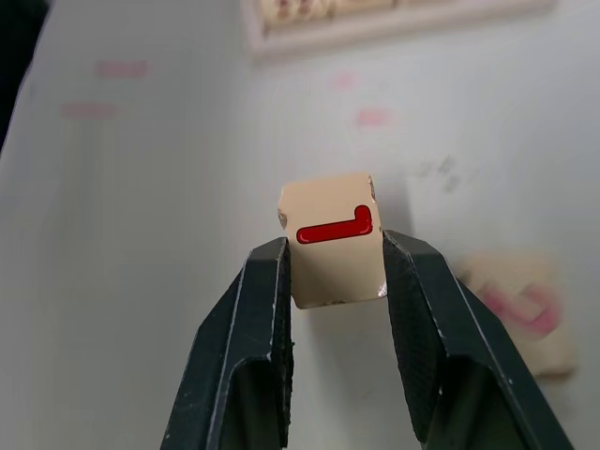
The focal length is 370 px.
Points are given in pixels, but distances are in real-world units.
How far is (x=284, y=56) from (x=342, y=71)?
0.079ft

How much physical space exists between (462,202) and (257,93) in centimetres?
8.6

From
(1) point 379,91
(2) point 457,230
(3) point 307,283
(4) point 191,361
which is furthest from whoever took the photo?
(1) point 379,91

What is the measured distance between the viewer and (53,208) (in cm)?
12.7

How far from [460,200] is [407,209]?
19mm

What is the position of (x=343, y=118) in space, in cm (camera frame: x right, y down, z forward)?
(1.7, -3.9, 13.9)

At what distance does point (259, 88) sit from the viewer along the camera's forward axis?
0.144 meters

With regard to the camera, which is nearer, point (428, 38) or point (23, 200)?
point (23, 200)

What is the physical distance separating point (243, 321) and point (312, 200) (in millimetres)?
47

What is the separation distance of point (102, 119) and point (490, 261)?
148 millimetres

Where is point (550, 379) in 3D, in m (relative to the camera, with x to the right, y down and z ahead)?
(0.071, 0.044, 0.102)

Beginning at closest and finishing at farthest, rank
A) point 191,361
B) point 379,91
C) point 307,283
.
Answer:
point 191,361 → point 307,283 → point 379,91

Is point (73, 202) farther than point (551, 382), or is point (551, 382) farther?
point (73, 202)

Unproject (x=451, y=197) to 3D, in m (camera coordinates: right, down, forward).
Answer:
(0.053, -0.009, 0.127)

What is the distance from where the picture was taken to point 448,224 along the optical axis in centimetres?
12.3

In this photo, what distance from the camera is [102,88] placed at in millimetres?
146

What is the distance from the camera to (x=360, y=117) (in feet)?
0.456

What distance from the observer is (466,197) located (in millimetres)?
126

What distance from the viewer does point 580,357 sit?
0.104 metres

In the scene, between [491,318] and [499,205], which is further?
[499,205]

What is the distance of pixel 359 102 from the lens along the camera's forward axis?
14.1 cm

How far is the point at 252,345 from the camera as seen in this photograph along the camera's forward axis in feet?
0.200

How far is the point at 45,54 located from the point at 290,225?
0.136 metres
